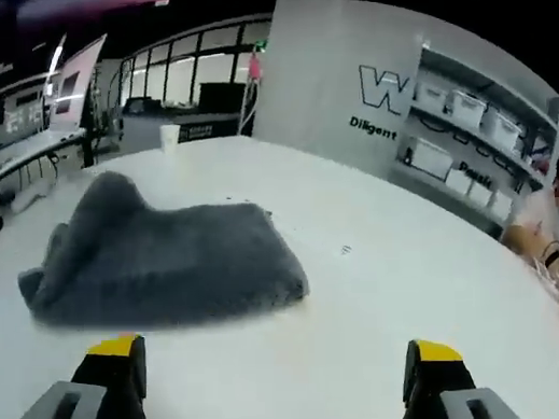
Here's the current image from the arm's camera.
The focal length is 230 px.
What depth would a depth sensor at the camera report for the spot at (395, 99) (centimetres)? Tell me briefly.

Roughly 193.2 cm.

The spot at (196, 137) and the spot at (447, 341): which of them is farther from the lens? Answer in a sentence.

My answer is the spot at (196, 137).

What is the distance between the spot at (395, 99) and the spot at (414, 304), measured point to point (centimetres)? Tell me briefly.

Roughly 233.7 cm.

Please compute the straight-line distance between the spot at (142, 100) and the spot at (221, 252). I need it in centimetres. Tell me briefly.

roughly 345.0 cm

